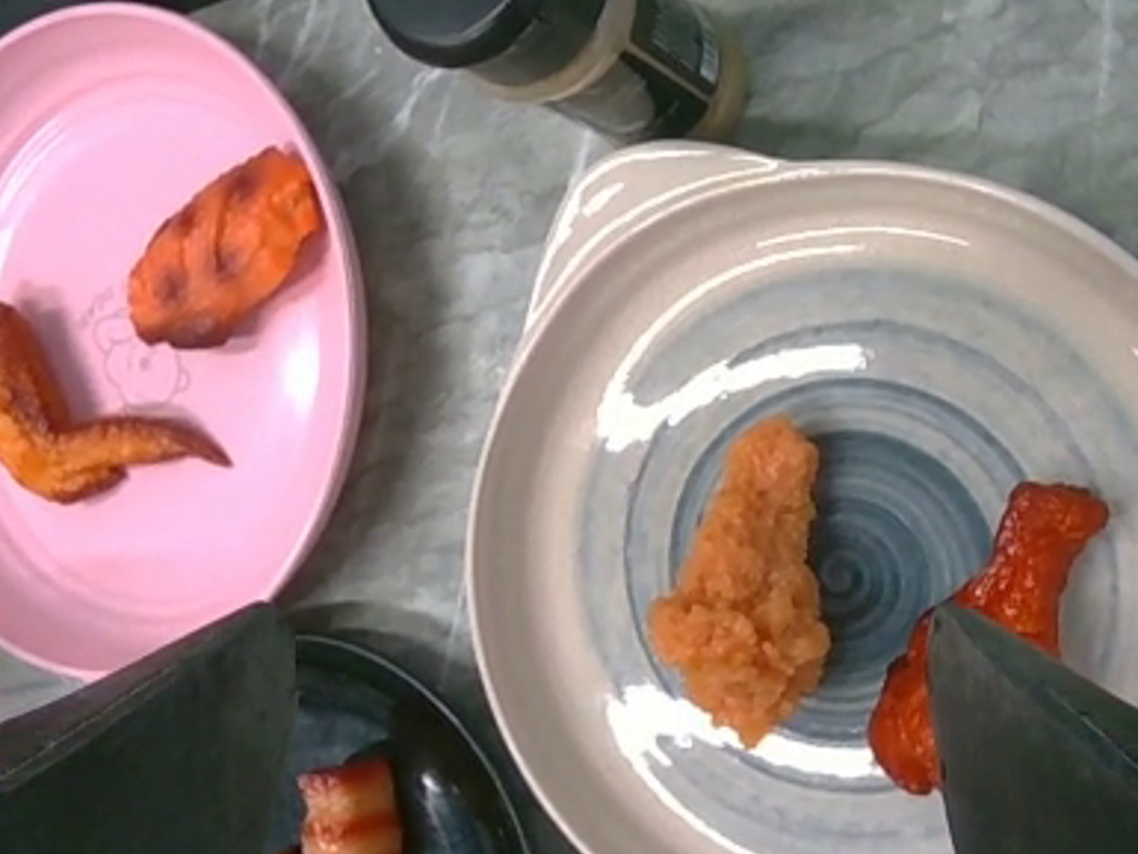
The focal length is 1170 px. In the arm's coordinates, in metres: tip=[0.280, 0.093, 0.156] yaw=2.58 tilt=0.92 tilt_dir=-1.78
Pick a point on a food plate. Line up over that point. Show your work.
Food plate: at (965, 344)
Going straight down, the gripper lands at: (875, 547)
Gap right in the image ≈ 0.021 m
Gap up in the image ≈ 0.046 m
Image right, in the arm's axes = (cos(yaw), sin(yaw)) = (cos(2.58), sin(2.58)) = (-0.846, 0.533)
Image up, in the arm's axes = (-sin(yaw), cos(yaw)) = (-0.533, -0.846)
Move = gap right * image right + gap up * image up = 0.021 * (-0.846, 0.533) + 0.046 * (-0.533, -0.846) = (-0.042, -0.028) m
New position = tip + move = (0.280, 0.093) + (-0.042, -0.028) = (0.238, 0.065) m
Distance to move = sqrt((-0.042)^2 + (-0.028)^2) = 0.050 m
Already lined up (within 0.02 m)? 0.050 >= 0.02, so no
